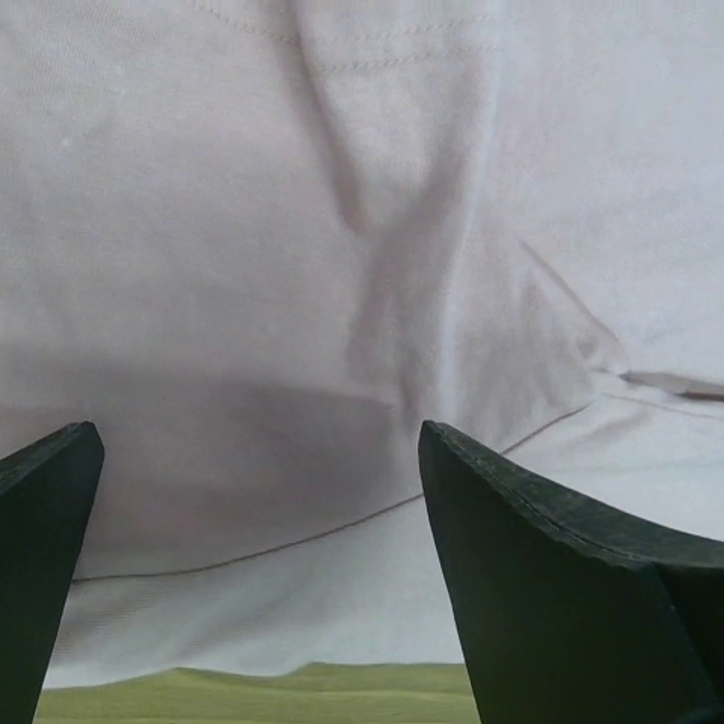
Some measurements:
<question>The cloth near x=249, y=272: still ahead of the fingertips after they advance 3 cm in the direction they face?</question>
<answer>yes</answer>
